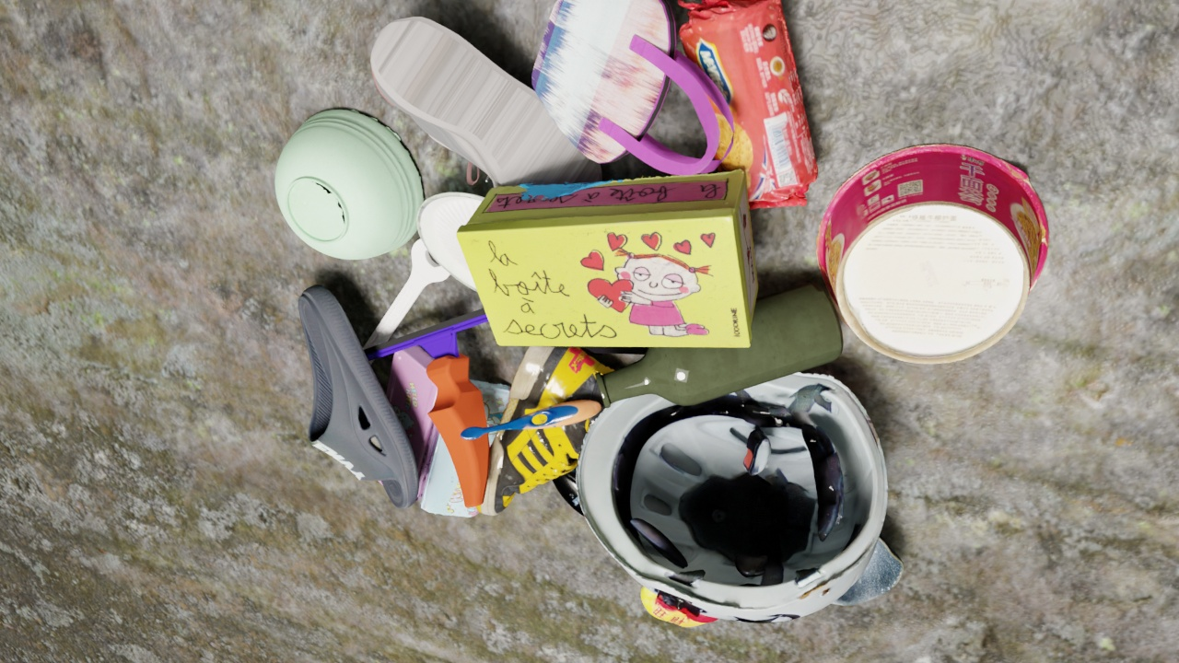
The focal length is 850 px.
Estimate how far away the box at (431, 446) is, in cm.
96.8
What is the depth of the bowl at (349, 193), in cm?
81.9
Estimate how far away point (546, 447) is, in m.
0.84
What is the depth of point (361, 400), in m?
0.86
